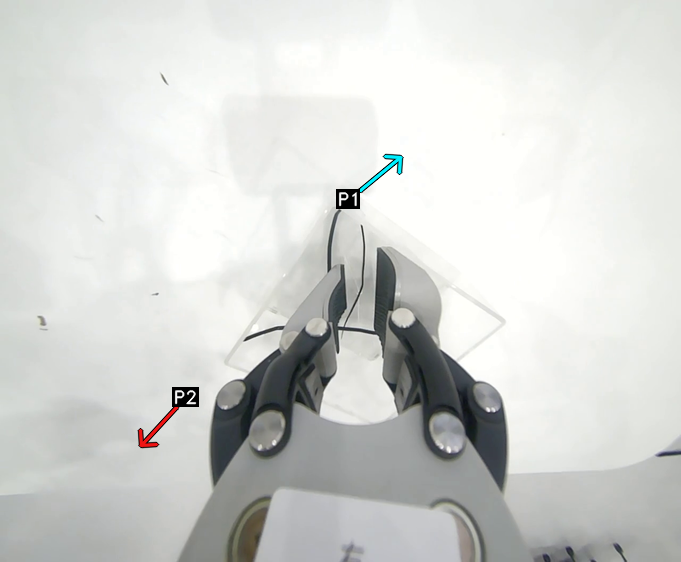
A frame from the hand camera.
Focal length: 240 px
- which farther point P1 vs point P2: point P2
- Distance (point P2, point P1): 0.313 m
